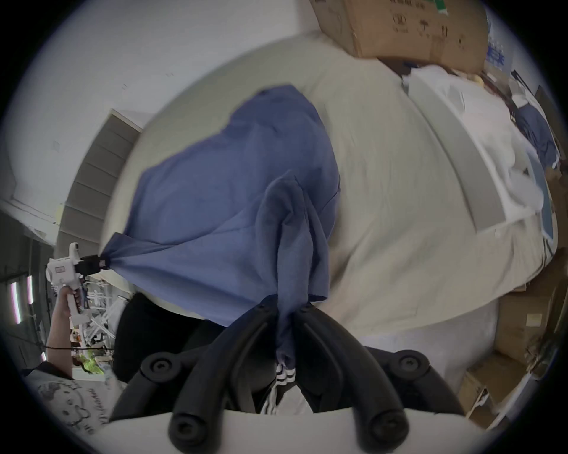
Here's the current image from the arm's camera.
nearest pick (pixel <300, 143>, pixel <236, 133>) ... pixel <300, 143>
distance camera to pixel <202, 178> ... 29.3 centimetres
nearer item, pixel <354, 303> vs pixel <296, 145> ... pixel <354, 303>
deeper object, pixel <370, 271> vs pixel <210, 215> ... pixel <210, 215>
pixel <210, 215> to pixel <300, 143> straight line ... 17.9 centimetres
